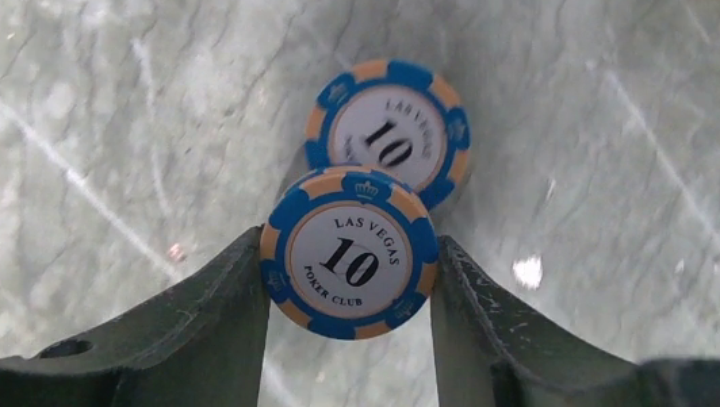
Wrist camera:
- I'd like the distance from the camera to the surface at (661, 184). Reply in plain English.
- The surface at (661, 184) is at a depth of 0.155 m.
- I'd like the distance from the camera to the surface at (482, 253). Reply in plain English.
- The surface at (482, 253) is at a depth of 0.163 m.
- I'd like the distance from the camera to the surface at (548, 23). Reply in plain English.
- The surface at (548, 23) is at a depth of 0.142 m.
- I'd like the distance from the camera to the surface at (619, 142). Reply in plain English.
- The surface at (619, 142) is at a depth of 0.152 m.
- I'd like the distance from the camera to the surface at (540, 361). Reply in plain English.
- The surface at (540, 361) is at a depth of 0.071 m.
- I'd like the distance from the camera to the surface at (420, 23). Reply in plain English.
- The surface at (420, 23) is at a depth of 0.143 m.
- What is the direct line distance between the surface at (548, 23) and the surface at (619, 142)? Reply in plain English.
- The straight-line distance between the surface at (548, 23) and the surface at (619, 142) is 0.037 m.
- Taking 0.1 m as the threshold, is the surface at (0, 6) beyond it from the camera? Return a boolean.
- true
